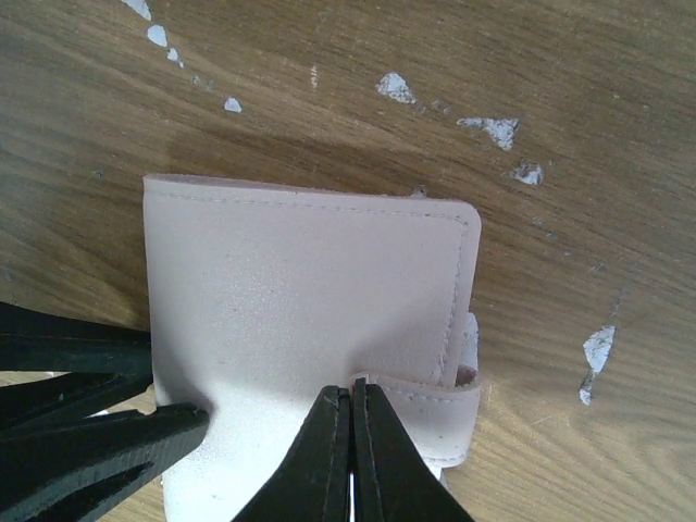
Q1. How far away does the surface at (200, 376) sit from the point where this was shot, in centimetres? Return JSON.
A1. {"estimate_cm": 10.8}

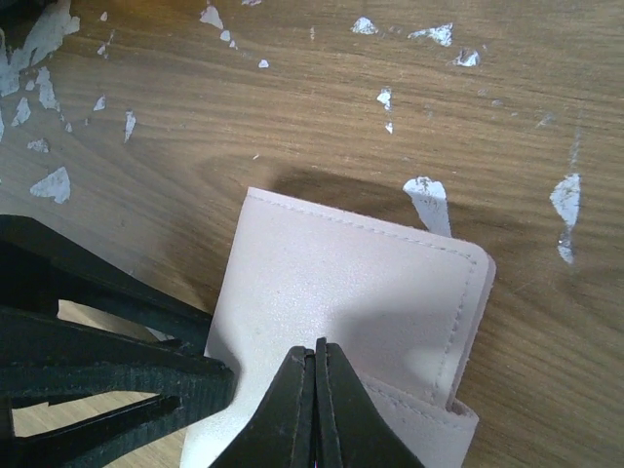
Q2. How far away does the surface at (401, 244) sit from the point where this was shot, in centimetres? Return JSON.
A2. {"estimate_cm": 9.7}

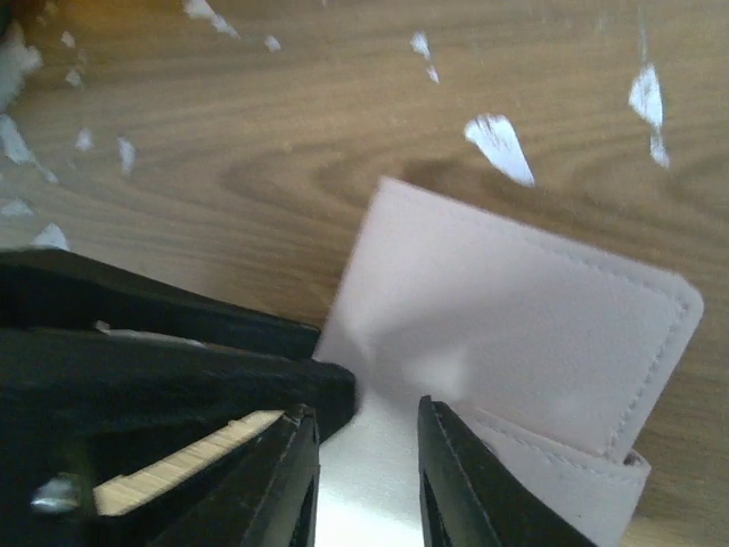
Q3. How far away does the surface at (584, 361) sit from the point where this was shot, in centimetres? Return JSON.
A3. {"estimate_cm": 9.2}

